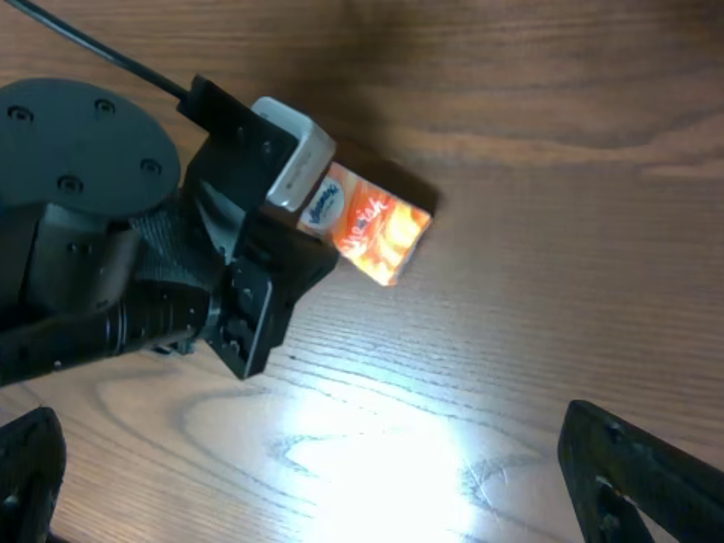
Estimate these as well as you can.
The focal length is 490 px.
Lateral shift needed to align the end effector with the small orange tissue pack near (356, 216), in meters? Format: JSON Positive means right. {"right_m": 0.032}
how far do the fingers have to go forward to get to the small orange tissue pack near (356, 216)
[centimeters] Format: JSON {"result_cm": 22.4}
